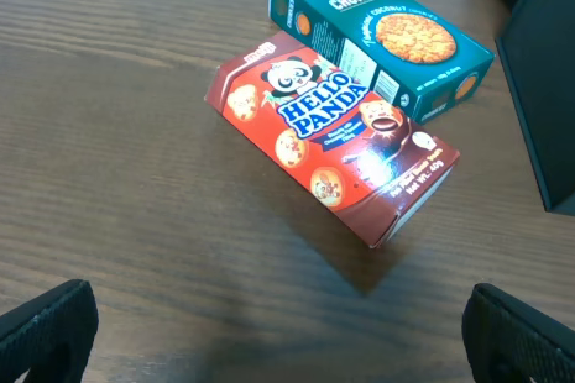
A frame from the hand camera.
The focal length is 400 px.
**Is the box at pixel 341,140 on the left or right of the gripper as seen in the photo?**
I'd say right.

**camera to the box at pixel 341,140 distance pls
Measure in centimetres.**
Roughly 21.7 cm from the viewpoint.

